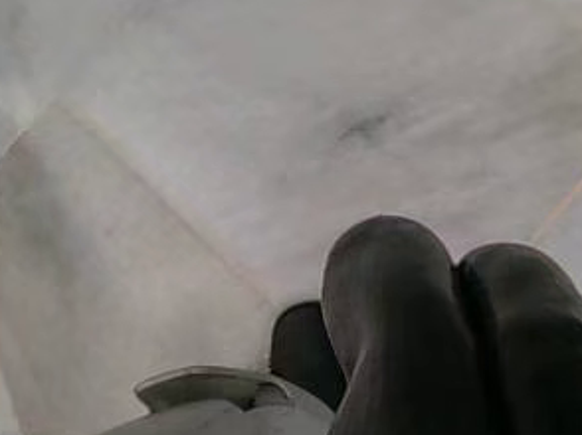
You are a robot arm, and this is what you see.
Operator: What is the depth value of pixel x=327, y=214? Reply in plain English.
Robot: The depth of pixel x=327, y=214 is 63.1 centimeters.
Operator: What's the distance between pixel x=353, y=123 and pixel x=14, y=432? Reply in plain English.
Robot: The real-world distance between pixel x=353, y=123 and pixel x=14, y=432 is approximately 37.3 centimeters.
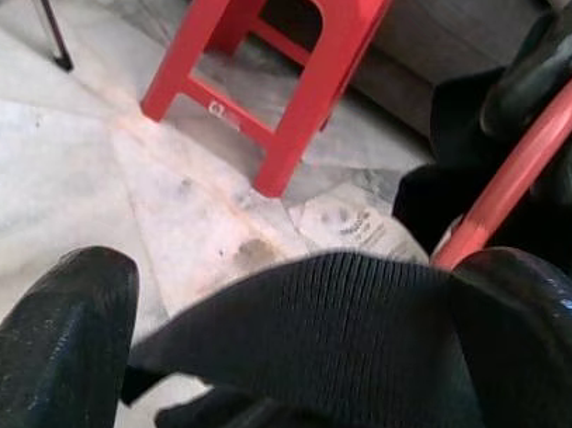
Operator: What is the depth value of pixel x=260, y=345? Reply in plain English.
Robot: The depth of pixel x=260, y=345 is 10.7 centimeters.
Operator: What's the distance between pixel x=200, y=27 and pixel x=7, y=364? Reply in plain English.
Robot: The real-world distance between pixel x=200, y=27 and pixel x=7, y=364 is approximately 106.0 centimeters.
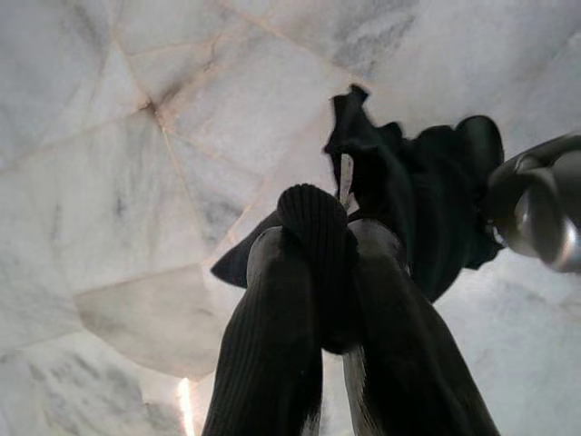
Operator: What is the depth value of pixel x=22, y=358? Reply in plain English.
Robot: The depth of pixel x=22, y=358 is 91.8 centimeters.
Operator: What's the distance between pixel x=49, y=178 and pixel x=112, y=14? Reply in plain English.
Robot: The real-world distance between pixel x=49, y=178 and pixel x=112, y=14 is approximately 37.3 centimeters.
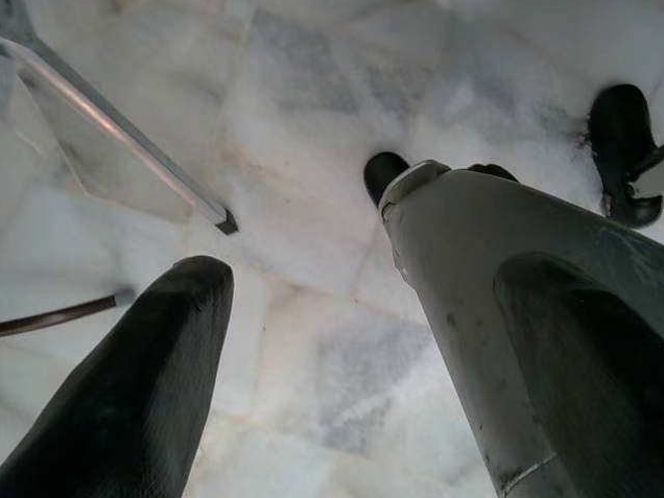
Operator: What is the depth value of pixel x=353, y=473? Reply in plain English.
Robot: The depth of pixel x=353, y=473 is 68.8 centimeters.
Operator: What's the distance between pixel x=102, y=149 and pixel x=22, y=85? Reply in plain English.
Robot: The real-world distance between pixel x=102, y=149 and pixel x=22, y=85 is approximately 15.0 centimeters.
